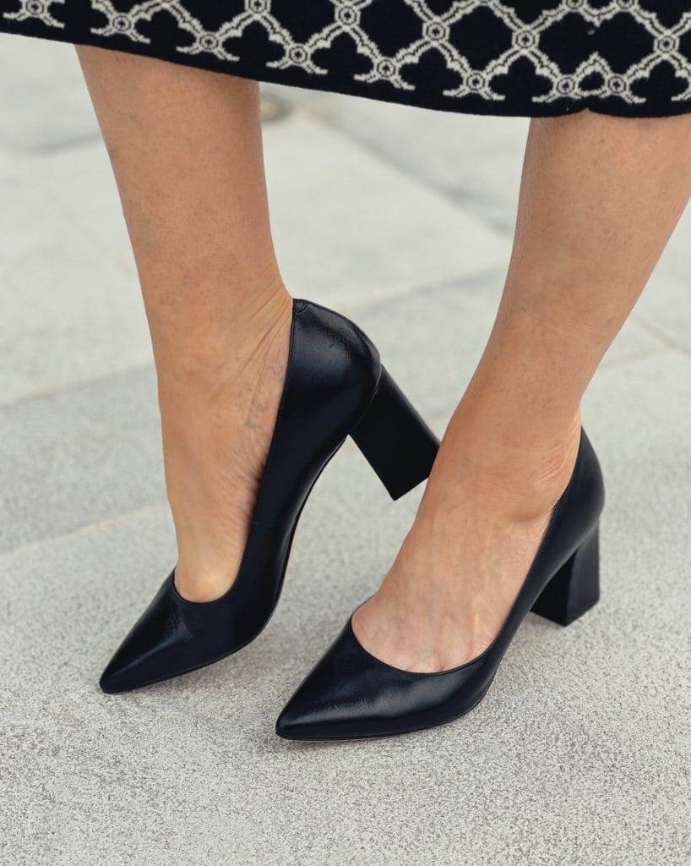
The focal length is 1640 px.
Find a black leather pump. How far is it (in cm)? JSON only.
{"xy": [287, 480], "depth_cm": 86.6}
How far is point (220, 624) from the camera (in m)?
0.884
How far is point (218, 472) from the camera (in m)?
0.852
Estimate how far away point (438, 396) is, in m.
1.231
